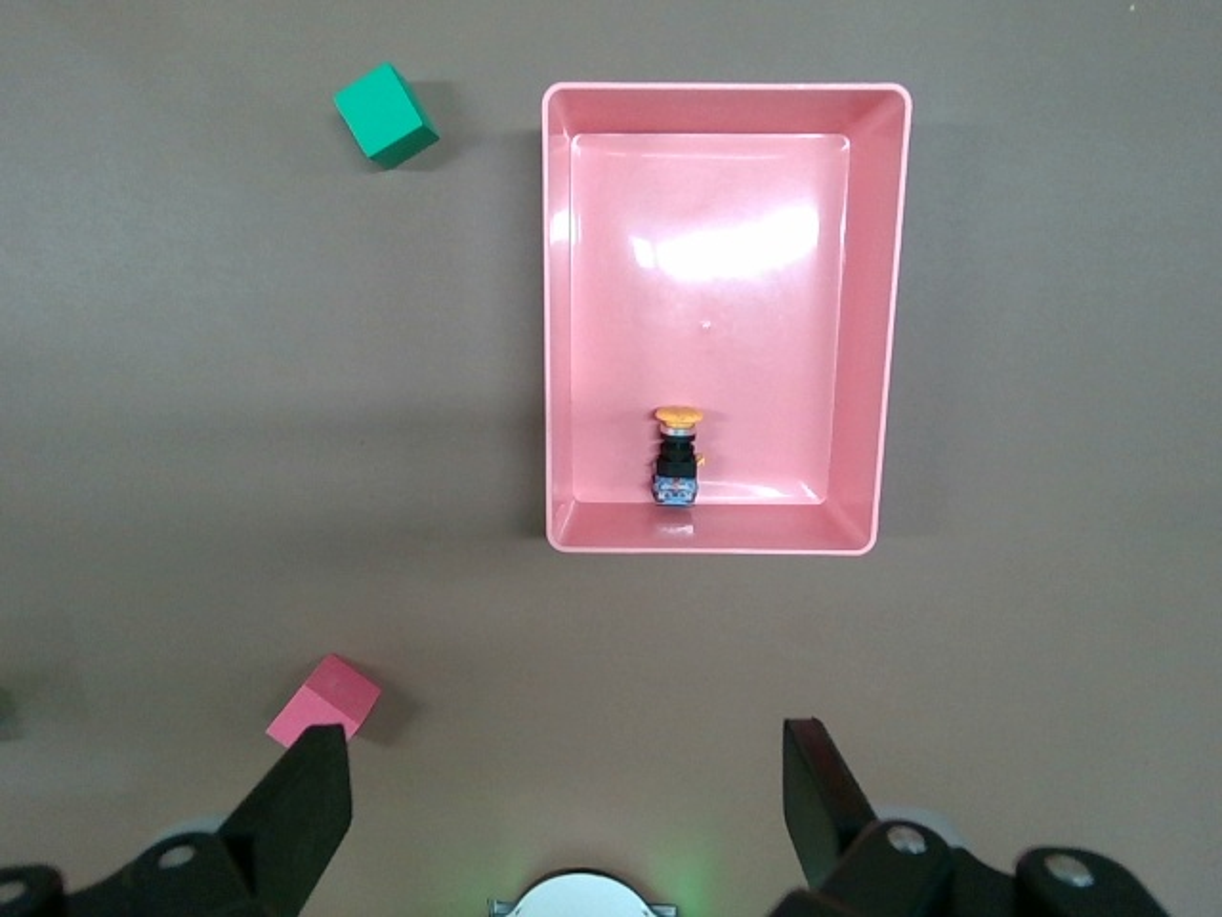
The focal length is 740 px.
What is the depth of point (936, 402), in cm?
61.1
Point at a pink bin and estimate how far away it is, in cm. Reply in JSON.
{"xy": [722, 218], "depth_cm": 58.3}
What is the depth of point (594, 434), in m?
0.627
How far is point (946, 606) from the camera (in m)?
0.650
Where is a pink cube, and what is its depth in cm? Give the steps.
Position in the image: (337, 696)
Opposite edges: (298, 691), (354, 734)
Apparent size = √((354 - 298)² + (734 - 691)²) = 71 px
Actual size ≈ 6.1 cm
Depth = focal length · actual size / apparent size = 740 · 6.1 / 71 = 63.6 cm
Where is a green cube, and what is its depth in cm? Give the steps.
Position in the image: (392, 128)
Opposite edges: (353, 137), (415, 99)
Apparent size = √((415 - 353)² + (137 - 99)²) = 73 px
Actual size ≈ 5.3 cm
Depth = focal length · actual size / apparent size = 740 · 5.3 / 73 = 53.7 cm
